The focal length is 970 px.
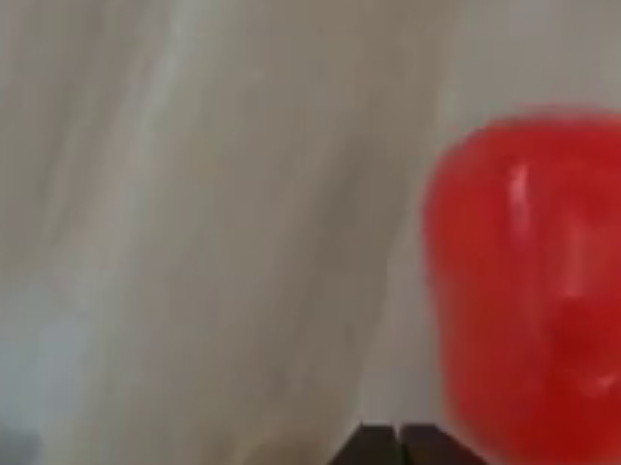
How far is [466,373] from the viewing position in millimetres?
138

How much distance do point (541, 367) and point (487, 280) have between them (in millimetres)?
14

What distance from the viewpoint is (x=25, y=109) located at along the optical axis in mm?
154

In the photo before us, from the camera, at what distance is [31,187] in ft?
0.497

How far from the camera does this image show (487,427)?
0.138 meters

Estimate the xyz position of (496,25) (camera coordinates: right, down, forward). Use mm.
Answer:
(31, -34, 164)

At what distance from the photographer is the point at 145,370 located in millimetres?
147

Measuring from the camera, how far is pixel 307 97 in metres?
0.158

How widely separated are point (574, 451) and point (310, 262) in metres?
0.049

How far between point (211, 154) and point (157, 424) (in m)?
0.043

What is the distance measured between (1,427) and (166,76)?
0.060 metres

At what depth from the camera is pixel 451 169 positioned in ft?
0.477

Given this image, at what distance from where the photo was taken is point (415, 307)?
0.152 meters

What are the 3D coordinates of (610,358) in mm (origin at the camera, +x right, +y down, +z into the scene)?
(40, 17, 129)

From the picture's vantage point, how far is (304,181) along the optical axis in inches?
6.11

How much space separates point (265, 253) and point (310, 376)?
0.020 meters

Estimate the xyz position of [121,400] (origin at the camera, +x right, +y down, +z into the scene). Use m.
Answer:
(-0.028, 0.025, 0.145)

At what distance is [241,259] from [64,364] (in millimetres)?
31
